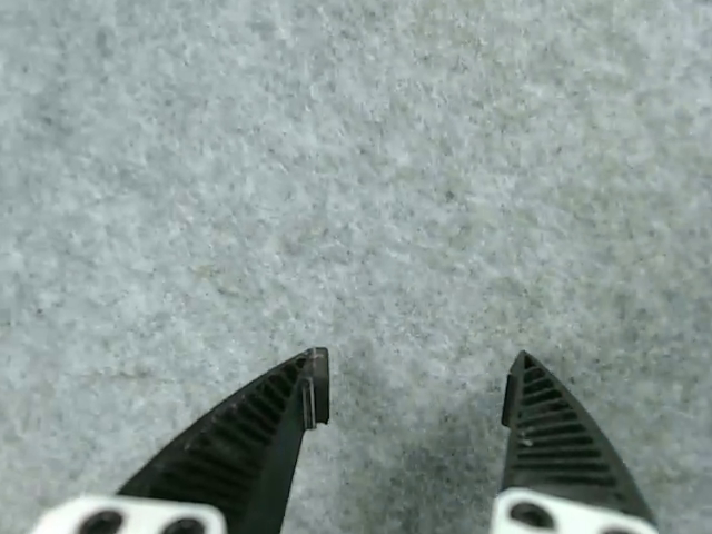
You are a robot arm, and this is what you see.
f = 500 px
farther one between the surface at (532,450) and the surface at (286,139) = surface at (286,139)
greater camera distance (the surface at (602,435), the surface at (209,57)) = surface at (209,57)
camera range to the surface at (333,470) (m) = 0.129
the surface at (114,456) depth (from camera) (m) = 0.135
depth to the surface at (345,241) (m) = 0.125
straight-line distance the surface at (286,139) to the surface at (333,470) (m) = 0.084
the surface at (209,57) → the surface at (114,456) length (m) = 0.106
